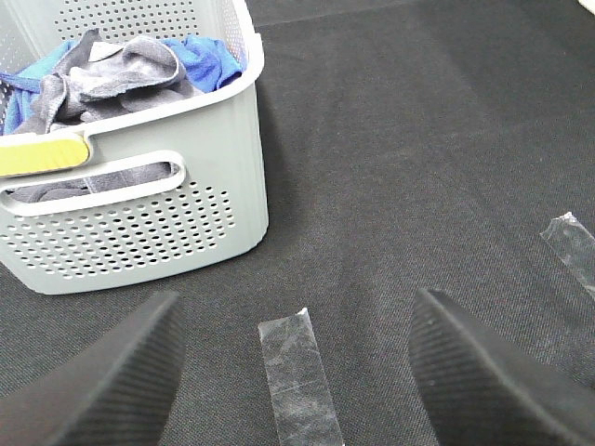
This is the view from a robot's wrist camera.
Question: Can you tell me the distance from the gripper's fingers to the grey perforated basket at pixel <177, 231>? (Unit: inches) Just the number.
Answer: 10.7

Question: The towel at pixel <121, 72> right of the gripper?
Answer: No

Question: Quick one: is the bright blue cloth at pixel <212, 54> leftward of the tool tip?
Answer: Yes

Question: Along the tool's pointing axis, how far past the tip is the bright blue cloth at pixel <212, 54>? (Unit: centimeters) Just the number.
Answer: 43.4

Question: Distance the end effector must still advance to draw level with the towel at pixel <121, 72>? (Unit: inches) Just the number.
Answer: 14.9

